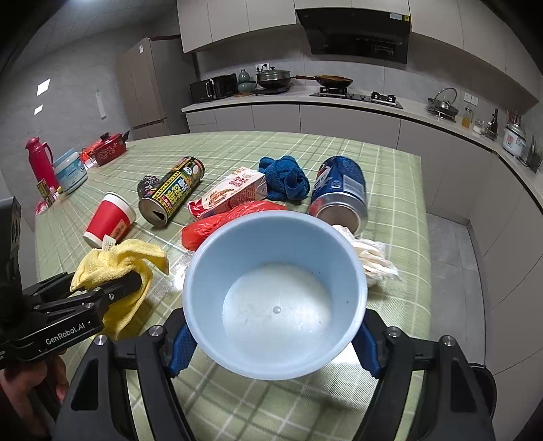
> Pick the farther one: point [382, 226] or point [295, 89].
Point [295, 89].
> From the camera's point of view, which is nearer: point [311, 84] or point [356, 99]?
Point [356, 99].
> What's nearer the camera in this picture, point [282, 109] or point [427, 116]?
Point [427, 116].
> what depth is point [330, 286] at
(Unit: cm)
10.7 centimeters.
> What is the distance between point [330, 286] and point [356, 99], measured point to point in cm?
158.4 centimeters.
